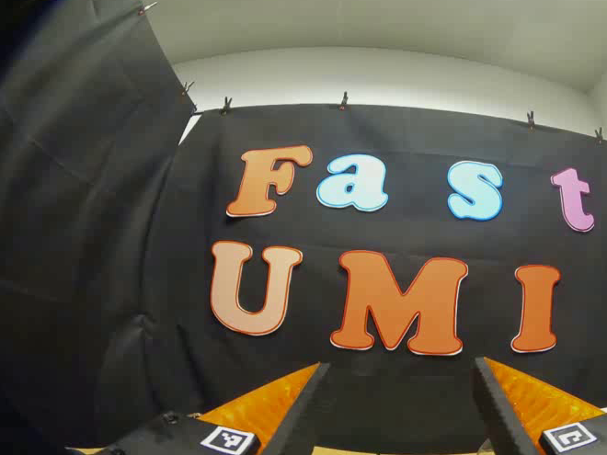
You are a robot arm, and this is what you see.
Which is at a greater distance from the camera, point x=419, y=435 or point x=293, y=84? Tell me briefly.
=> Farther: point x=293, y=84
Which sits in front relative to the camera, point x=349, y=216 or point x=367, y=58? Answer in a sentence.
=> Point x=349, y=216 is in front.
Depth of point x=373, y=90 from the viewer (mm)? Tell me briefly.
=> About 2629 mm from the camera.
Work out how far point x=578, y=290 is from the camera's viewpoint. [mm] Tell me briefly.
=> Roughly 548 mm from the viewpoint.
